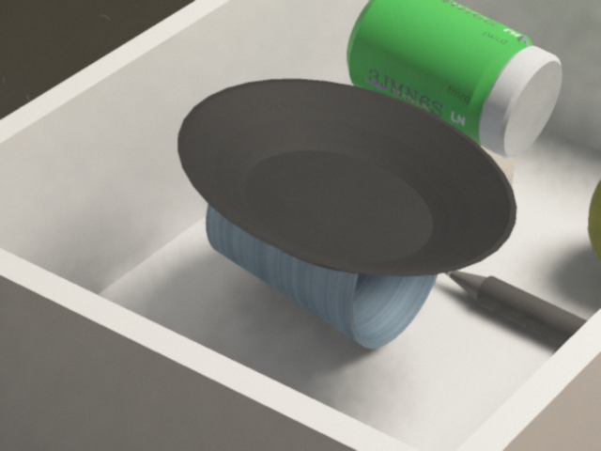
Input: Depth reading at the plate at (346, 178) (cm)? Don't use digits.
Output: Eighty-nine centimetres
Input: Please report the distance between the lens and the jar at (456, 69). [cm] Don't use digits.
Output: Ninety-five centimetres
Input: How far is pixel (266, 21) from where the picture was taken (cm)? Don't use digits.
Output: One hundred one centimetres
